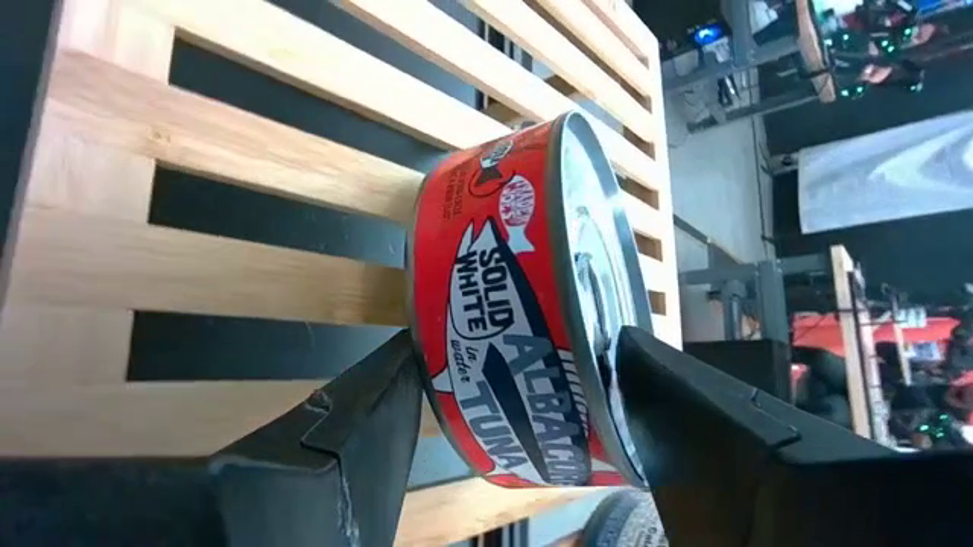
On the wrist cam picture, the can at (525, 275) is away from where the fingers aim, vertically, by 2.3 centimetres up.
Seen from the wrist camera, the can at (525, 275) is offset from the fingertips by 0.3 centimetres left.
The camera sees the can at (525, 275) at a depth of 8.9 centimetres.
